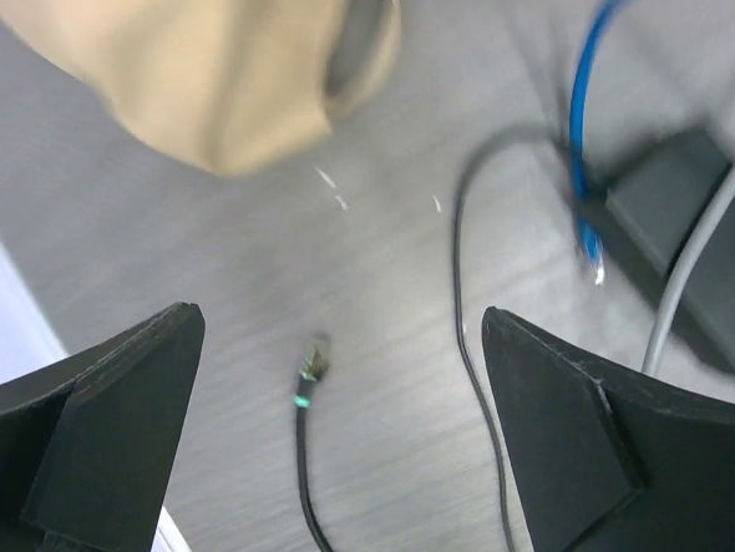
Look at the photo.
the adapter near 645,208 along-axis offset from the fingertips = 7 cm
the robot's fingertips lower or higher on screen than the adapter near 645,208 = lower
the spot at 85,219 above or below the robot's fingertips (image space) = above
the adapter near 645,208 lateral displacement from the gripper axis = 13 cm right
